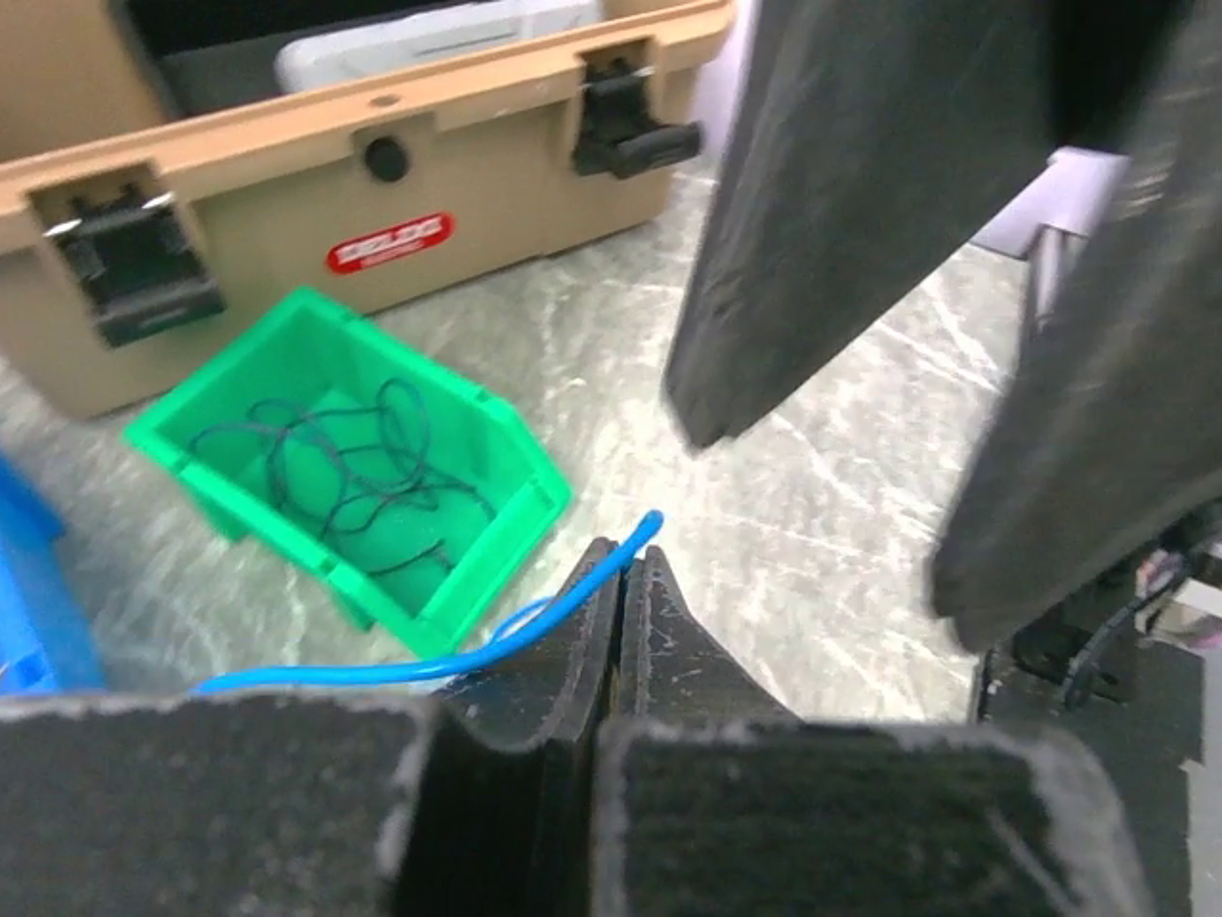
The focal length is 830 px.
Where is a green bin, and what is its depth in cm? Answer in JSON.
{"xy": [417, 558], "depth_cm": 44.8}
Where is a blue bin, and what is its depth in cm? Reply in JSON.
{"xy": [8, 577], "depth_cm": 30.9}
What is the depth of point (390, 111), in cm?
38.5
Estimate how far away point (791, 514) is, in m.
0.502
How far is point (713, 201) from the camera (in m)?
0.099
